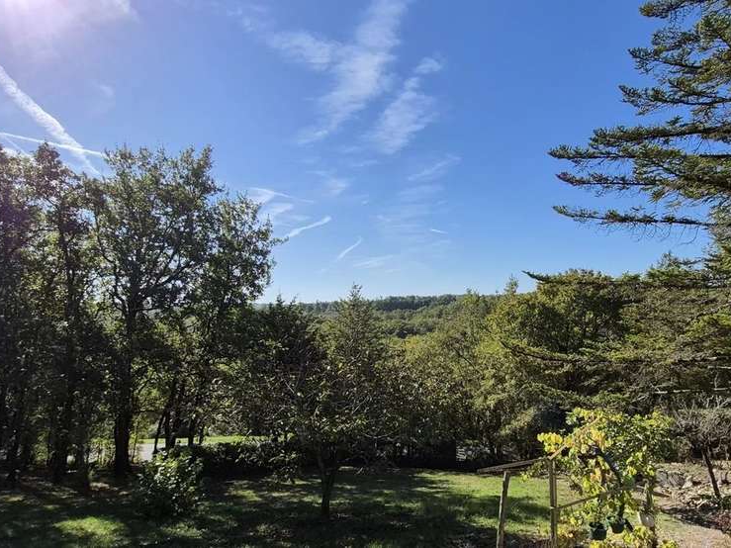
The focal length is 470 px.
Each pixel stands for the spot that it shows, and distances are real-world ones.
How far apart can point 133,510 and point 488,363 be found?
43.2 ft

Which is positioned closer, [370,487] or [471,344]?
[370,487]

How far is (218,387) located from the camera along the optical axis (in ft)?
35.4

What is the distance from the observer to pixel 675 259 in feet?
26.7

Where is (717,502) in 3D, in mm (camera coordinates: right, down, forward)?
(7459, 4826, 9312)

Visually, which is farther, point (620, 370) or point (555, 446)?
point (620, 370)

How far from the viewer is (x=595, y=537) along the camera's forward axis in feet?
15.6

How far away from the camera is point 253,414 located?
956cm

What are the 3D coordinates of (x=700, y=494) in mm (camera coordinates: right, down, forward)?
(7950, 5213, 10458)

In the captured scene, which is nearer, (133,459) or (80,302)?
(80,302)

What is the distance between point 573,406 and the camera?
46.9ft

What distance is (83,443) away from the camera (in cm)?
1529

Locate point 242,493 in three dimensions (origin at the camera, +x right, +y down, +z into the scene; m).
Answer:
(-3.48, 6.36, 14.09)

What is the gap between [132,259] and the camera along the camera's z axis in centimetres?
1715

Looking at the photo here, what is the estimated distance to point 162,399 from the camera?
70.0ft

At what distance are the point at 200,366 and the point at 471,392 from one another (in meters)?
10.6

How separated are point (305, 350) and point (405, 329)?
167 ft

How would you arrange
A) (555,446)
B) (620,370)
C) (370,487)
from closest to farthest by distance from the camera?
(555,446) < (620,370) < (370,487)

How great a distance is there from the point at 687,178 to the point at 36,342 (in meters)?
17.5

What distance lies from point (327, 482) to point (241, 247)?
11.9m

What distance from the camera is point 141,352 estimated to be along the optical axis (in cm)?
1586

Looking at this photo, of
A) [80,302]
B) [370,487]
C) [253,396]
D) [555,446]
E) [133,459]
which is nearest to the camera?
[555,446]

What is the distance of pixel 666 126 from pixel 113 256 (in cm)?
1729
